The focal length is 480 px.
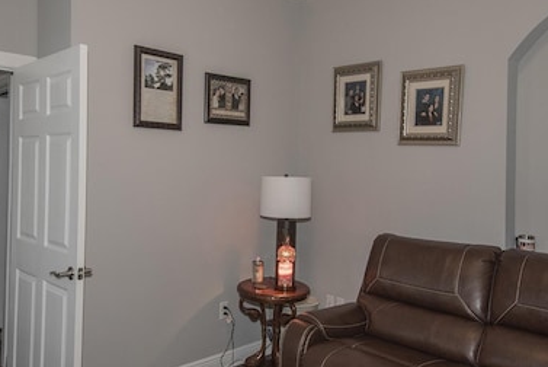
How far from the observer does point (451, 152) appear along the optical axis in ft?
10.3

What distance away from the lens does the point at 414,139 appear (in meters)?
3.31

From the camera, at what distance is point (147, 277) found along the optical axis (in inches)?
122

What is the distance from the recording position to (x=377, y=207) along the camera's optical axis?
3.53 m

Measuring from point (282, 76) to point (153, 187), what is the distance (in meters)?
1.52

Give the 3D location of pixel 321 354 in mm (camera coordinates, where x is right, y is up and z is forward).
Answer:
(254, -917, 2565)

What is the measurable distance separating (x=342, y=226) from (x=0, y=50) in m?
2.62

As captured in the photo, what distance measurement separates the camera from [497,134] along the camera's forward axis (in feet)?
9.69

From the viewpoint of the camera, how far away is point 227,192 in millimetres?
3568

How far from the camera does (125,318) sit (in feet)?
9.83

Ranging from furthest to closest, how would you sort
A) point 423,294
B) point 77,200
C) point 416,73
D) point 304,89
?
point 304,89 → point 416,73 → point 423,294 → point 77,200

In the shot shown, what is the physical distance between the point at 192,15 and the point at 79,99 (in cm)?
131

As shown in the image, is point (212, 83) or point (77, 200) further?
point (212, 83)

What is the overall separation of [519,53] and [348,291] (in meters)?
2.00

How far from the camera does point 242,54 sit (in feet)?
12.0

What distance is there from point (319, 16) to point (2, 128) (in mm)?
2795

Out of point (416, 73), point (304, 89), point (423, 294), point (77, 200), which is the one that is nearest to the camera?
point (77, 200)

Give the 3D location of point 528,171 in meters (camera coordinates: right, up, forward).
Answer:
(1.58, 0.08, 3.04)

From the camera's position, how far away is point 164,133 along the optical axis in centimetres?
317

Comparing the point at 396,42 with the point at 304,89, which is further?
the point at 304,89

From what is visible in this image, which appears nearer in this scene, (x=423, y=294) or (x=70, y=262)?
(x=70, y=262)

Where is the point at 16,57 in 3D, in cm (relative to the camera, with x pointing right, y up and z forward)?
(-159, 77, 292)

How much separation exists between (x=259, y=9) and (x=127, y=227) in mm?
1985
